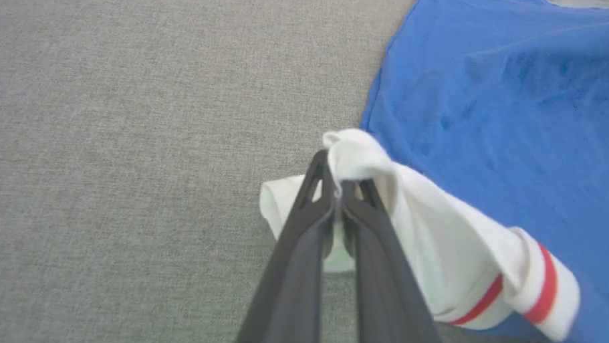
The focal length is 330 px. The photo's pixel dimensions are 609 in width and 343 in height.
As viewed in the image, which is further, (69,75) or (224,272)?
(69,75)

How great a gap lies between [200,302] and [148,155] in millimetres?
79

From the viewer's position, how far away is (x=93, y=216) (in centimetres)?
15.7

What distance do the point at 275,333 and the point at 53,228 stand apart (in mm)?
146

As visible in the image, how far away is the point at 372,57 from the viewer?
0.22m

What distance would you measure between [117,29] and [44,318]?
0.581 ft

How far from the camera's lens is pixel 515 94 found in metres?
0.21

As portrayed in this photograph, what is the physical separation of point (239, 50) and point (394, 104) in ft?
0.36

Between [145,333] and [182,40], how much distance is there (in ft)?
0.57

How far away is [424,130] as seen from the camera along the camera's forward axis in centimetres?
18.4

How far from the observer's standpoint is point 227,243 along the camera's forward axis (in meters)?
0.16

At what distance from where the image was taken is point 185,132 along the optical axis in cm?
18.1

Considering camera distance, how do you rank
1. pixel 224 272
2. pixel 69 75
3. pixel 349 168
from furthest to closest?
1. pixel 69 75
2. pixel 224 272
3. pixel 349 168

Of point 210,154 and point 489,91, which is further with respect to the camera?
point 489,91

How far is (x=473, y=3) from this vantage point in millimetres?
269

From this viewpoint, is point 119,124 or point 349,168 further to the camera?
point 119,124

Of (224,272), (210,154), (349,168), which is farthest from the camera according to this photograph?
(210,154)

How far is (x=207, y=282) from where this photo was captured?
14.8 centimetres

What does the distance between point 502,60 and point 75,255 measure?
254 millimetres

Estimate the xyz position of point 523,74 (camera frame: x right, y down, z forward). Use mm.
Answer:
(147, -65, 201)

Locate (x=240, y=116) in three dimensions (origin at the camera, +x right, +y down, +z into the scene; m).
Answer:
(-0.037, -0.033, 0.189)

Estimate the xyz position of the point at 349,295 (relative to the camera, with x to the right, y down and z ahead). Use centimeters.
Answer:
(2.1, 5.5, 15.0)

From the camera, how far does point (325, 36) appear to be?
0.760 feet
